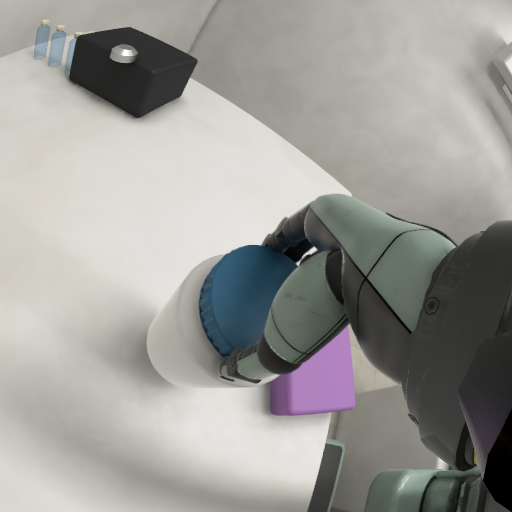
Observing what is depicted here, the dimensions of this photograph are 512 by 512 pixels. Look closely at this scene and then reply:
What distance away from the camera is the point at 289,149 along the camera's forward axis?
850 millimetres

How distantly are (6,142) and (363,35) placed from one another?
2369 mm

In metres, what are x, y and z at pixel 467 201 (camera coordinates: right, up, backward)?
(2.276, 0.587, -2.160)

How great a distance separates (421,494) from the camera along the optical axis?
36.9 centimetres

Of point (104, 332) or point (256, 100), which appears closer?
point (104, 332)

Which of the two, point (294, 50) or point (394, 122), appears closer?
point (294, 50)

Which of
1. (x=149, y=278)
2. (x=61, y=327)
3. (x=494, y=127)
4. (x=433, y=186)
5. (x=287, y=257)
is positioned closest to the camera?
(x=287, y=257)

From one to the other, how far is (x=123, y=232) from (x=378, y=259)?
16.58 inches

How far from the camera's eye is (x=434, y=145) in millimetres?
1931

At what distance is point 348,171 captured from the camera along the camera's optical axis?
2453 millimetres

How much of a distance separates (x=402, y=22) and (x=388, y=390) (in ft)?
8.589

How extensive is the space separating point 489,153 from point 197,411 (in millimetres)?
2998

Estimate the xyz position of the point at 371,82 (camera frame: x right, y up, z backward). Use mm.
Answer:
(982, 1475, -1757)

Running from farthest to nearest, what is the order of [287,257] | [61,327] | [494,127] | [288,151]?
[494,127] > [288,151] > [61,327] > [287,257]

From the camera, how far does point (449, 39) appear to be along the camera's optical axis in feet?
3.934

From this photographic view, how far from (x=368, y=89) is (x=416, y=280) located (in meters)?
2.451

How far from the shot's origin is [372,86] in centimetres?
177.9

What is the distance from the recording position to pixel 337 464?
90.4cm

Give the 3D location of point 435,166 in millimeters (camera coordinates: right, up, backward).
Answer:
(1759, 877, -2068)

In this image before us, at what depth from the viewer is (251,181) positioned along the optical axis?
646 mm

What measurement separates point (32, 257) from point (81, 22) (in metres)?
1.305

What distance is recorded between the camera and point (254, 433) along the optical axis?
1.153 feet

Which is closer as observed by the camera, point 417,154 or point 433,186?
point 417,154
